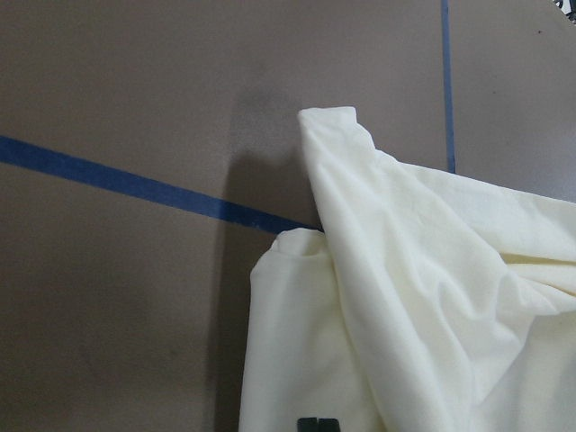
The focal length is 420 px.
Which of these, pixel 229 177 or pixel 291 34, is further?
pixel 291 34

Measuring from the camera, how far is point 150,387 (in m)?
0.16

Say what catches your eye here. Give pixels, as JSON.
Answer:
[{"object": "layered shirt", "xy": [405, 298]}]

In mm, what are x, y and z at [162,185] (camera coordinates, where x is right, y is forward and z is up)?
(-55, 183, 14)

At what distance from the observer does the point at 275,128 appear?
0.23 m

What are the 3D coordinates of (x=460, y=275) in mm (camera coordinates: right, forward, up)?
(100, 244, -33)

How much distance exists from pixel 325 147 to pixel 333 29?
0.367 feet

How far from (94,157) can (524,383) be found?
28.2cm

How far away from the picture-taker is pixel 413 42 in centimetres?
32.9

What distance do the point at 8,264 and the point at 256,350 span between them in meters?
0.10

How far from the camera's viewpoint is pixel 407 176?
24.0cm

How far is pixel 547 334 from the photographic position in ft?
0.92

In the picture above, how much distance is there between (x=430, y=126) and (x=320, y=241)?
0.555ft

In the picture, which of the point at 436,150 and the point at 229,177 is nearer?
the point at 229,177

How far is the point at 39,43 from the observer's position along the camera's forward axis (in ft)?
0.54

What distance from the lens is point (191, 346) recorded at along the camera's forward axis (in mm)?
176

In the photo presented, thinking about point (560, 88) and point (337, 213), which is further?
point (560, 88)

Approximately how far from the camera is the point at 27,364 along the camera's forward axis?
0.14 metres
